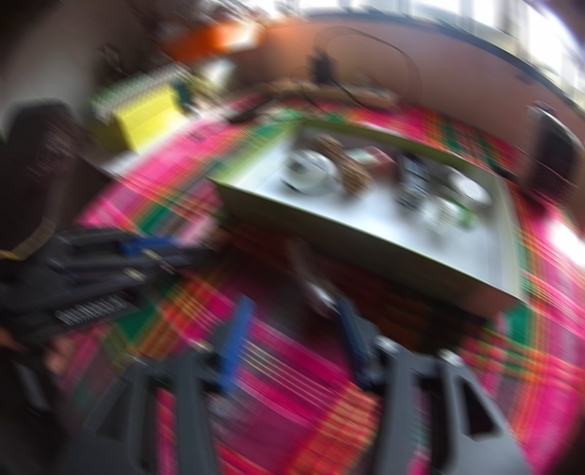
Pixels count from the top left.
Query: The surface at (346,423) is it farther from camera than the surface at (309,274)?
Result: no
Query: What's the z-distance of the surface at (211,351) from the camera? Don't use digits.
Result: seventy-three millimetres
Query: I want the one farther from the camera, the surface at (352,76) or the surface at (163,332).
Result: the surface at (352,76)
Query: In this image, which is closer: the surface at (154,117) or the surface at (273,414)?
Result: the surface at (273,414)
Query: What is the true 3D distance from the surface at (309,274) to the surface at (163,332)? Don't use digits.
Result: one hundred nine millimetres
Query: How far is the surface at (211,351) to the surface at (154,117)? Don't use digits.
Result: four hundred eighty-nine millimetres
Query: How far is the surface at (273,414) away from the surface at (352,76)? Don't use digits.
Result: six hundred four millimetres
